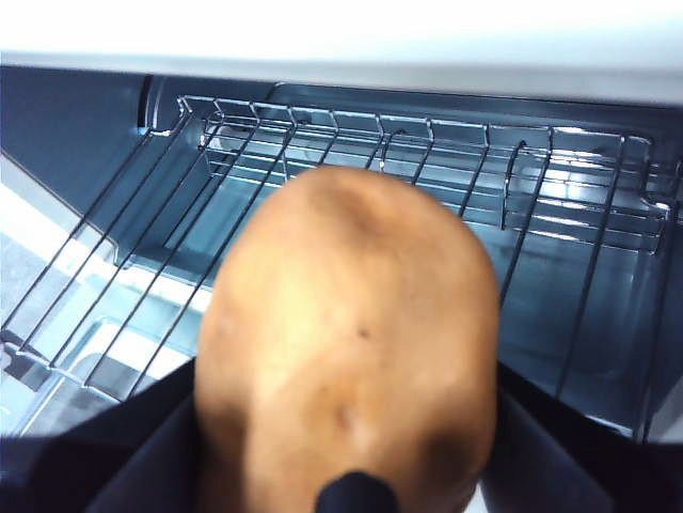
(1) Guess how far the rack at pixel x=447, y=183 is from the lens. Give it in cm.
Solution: 29.5 centimetres.
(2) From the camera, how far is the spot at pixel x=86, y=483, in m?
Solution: 0.064 metres.
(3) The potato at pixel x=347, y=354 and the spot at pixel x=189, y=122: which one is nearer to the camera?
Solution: The potato at pixel x=347, y=354.
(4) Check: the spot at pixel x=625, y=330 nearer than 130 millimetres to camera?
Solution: No.
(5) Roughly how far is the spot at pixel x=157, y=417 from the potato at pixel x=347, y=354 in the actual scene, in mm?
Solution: 38 millimetres.
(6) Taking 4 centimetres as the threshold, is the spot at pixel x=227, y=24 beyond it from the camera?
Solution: Yes.
